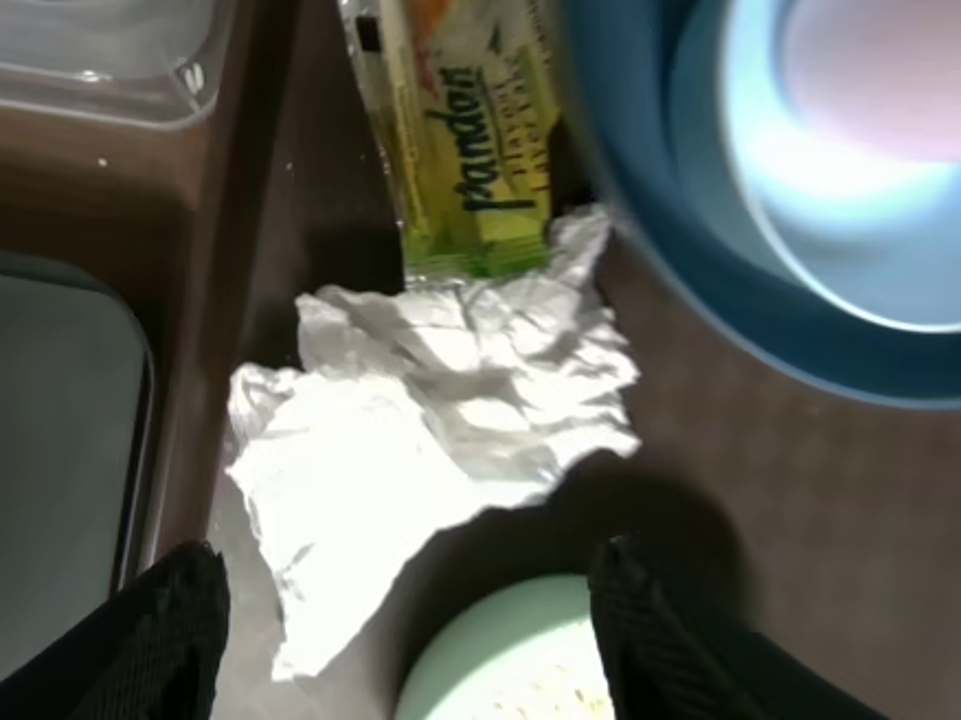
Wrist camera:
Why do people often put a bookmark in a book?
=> It helps them find the page where they stopped reading.
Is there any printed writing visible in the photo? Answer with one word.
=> Yes
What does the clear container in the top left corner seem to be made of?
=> Clear plastic
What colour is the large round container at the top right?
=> Blue
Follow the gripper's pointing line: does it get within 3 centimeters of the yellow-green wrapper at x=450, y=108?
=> no
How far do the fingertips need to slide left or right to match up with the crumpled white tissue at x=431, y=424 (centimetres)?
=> right by 0.7
